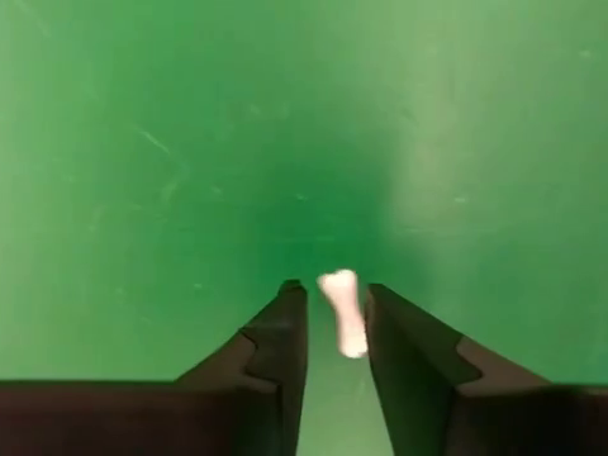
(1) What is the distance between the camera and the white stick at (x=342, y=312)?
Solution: approx. 13.4 cm
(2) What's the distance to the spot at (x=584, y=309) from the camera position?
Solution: approx. 13.7 cm
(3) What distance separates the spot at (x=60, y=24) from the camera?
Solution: approx. 11.8 cm
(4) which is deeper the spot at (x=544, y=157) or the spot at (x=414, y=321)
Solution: the spot at (x=544, y=157)
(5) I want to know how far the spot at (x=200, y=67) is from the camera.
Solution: approx. 12.0 cm
